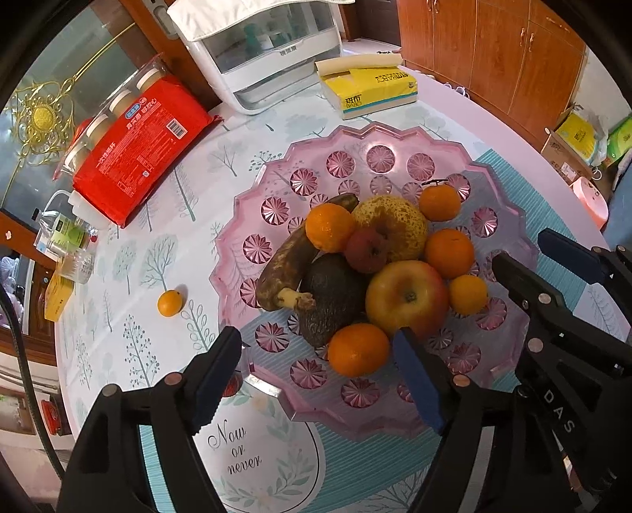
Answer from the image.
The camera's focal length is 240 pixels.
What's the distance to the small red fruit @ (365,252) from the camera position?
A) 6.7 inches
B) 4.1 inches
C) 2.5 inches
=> A
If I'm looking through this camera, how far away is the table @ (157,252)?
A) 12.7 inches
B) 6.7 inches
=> A
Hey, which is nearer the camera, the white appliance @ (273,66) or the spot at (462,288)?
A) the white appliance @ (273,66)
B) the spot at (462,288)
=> B
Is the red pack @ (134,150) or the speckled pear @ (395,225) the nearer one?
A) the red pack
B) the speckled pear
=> B
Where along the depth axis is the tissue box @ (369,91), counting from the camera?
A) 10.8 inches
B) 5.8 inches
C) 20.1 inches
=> A
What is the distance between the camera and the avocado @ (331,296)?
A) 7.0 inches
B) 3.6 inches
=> A
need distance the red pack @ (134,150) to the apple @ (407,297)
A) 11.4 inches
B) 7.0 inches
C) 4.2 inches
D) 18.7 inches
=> D
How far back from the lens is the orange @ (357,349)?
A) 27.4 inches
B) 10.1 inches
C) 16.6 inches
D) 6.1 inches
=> D
